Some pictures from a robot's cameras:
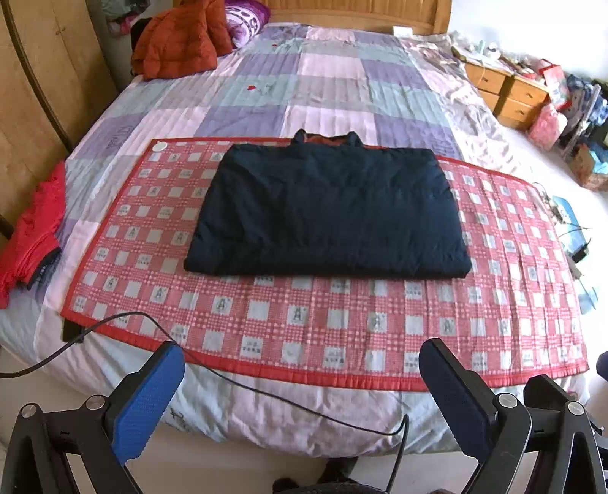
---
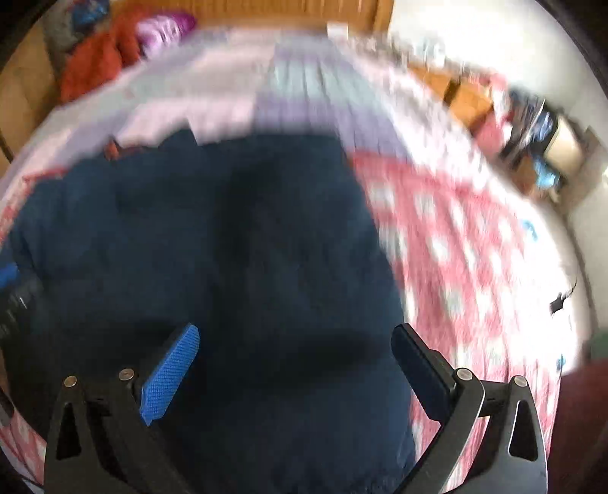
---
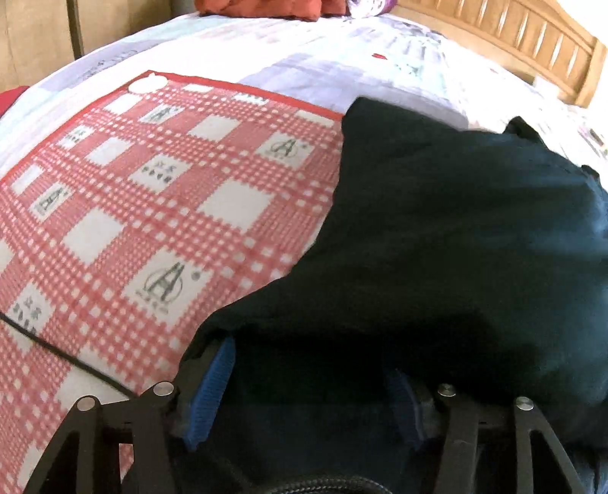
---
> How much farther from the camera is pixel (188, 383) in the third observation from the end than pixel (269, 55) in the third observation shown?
3 inches
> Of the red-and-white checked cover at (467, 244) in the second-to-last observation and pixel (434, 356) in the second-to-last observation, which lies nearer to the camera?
pixel (434, 356) in the second-to-last observation
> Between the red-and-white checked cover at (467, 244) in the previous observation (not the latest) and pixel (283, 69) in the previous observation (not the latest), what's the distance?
26 inches
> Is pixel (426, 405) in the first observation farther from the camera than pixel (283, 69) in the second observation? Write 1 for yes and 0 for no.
0
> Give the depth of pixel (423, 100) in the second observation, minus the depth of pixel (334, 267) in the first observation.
5 inches
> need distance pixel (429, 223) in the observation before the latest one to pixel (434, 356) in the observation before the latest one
11 inches
